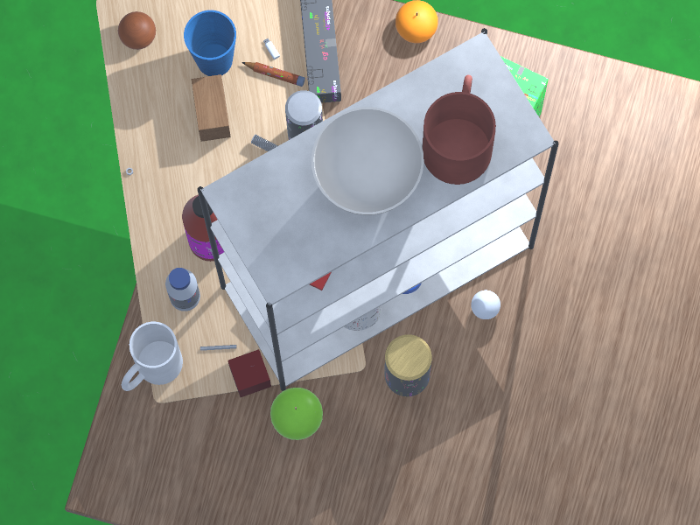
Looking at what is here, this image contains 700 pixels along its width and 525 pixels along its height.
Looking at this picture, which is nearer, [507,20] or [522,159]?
[522,159]

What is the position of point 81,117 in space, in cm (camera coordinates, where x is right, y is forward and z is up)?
(-48.7, 449.0, 26.3)

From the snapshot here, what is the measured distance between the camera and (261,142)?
3.662 metres

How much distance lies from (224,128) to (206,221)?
0.396 metres

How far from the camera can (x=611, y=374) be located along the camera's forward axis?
359.3cm

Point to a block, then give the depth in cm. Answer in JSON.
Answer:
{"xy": [211, 108], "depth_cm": 364.0}

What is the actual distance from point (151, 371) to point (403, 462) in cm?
38.7

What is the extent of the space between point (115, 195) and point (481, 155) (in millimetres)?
1522

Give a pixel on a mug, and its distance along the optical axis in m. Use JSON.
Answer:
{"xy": [153, 355], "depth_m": 3.599}

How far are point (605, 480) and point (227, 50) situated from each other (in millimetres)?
829

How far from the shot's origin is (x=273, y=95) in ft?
12.148

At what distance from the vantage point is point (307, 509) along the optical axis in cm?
354.7

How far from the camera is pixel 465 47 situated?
10.447 ft

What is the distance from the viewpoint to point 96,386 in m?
4.364

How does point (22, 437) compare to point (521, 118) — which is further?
point (22, 437)

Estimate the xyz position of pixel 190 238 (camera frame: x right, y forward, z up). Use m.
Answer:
(-0.229, 3.552, 0.035)

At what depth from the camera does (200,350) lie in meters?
3.601

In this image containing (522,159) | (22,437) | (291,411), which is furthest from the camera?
(22,437)

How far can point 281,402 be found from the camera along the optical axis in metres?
3.522
